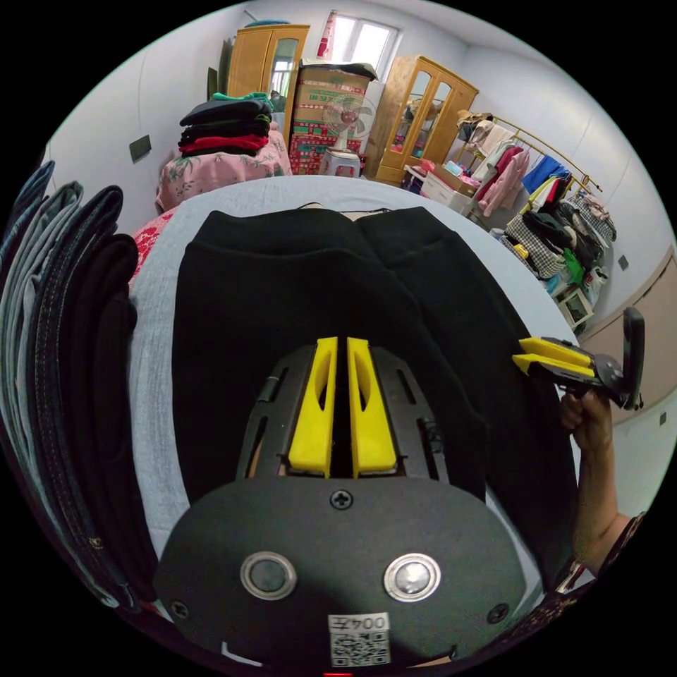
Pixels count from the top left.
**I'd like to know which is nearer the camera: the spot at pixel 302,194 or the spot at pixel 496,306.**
The spot at pixel 496,306 is the nearer one.

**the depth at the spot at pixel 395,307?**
About 20.1 centimetres.

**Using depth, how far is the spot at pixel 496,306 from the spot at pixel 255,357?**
Close to 35.7 centimetres.

